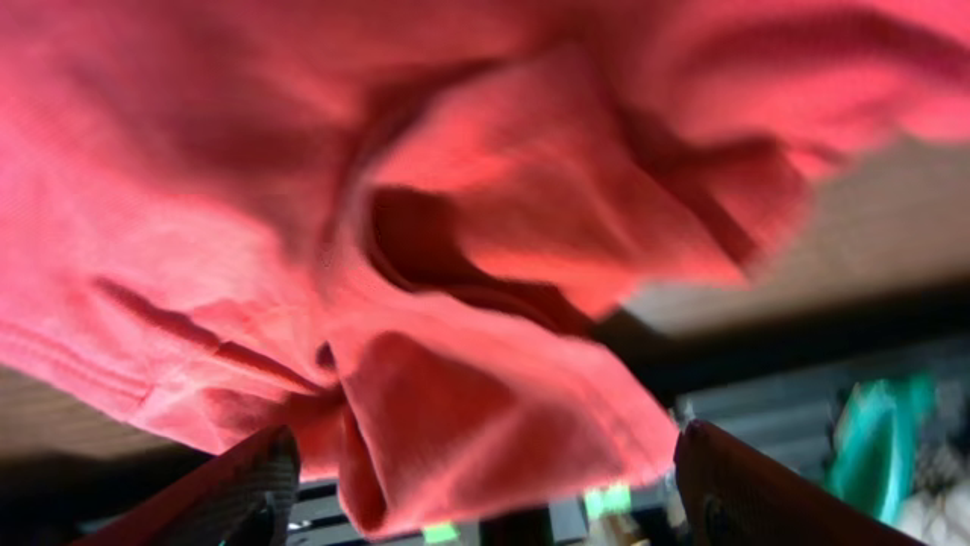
- Along the approach vector, what's the offset from the TCP to the red cloth at x=344, y=194? No need to be exact.
- 40 mm
- In this wrist-cam shot, is the red cloth at x=344, y=194 on the left or the right side of the fingers?
- left
- As seen by the hand camera, should the hand move up or down to line up on the red cloth at x=344, y=194?
- up
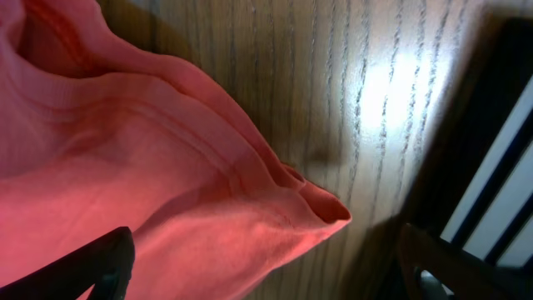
- Along the approach vector, what's the offset from the TCP to the red cloth at x=136, y=151? No need to be exact.
- 33 mm
- In this wrist-cam shot, is the red cloth at x=136, y=151 on the left or the right side of the fingers?
- left
- As seen by the hand camera, should the hand move up or down to line up on the red cloth at x=136, y=151?
- up
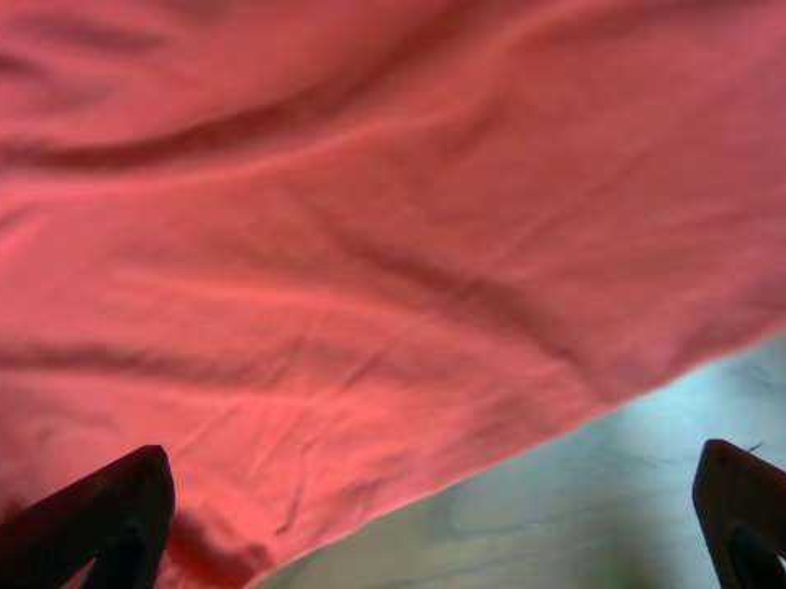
- Along the approach vector, what's the offset from the TCP to the red cloth at x=329, y=238? No need to be exact.
- 127 mm
- In this wrist-cam shot, is the red cloth at x=329, y=238 on the left or the right side of the fingers?
- left
